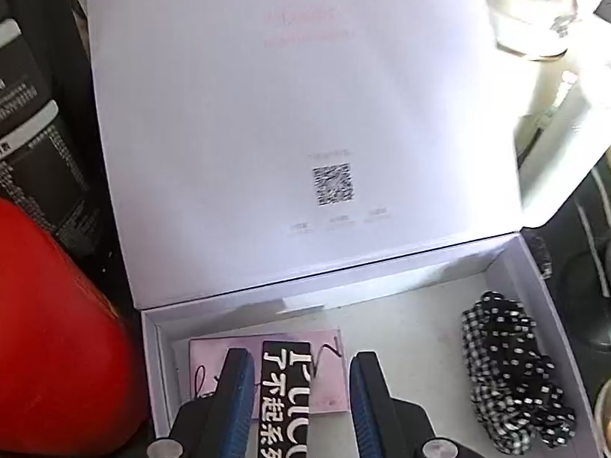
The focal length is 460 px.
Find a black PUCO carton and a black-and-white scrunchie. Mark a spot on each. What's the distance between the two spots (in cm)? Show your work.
Black PUCO carton: at (283, 449), depth ≈ 22.1 cm
Black-and-white scrunchie: at (517, 381), depth ≈ 22.9 cm
Offset across the image ≈ 13.4 cm
Depth offset = 22.9 - 22.1 = 0.8 cm
Distance = √(offset across the image² + depth offset²) = √(13.4² + 0.8²) = 13.4 cm
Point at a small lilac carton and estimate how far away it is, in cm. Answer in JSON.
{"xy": [332, 374], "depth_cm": 25.5}
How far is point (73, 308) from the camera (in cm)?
16.6
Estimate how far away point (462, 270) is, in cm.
28.3
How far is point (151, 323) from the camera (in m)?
0.236
